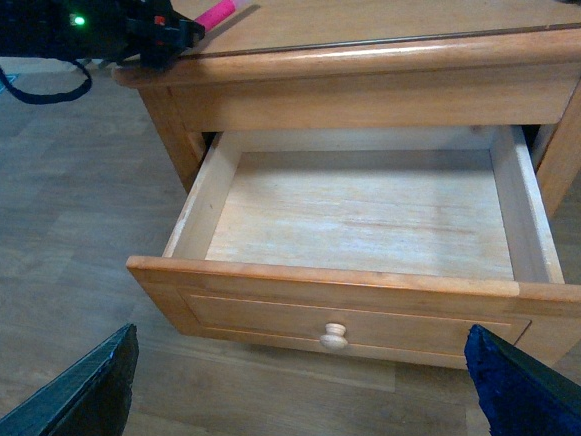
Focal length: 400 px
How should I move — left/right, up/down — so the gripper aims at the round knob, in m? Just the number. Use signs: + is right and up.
[0.054, -0.175]

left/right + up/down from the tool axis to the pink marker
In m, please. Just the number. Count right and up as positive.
[-0.064, 0.071]

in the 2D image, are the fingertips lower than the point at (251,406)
no

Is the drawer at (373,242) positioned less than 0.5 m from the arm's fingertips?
yes

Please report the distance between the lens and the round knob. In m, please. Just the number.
0.346

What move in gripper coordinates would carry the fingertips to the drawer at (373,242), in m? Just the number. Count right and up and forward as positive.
[0.118, -0.153, 0.316]

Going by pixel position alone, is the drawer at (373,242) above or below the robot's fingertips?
above

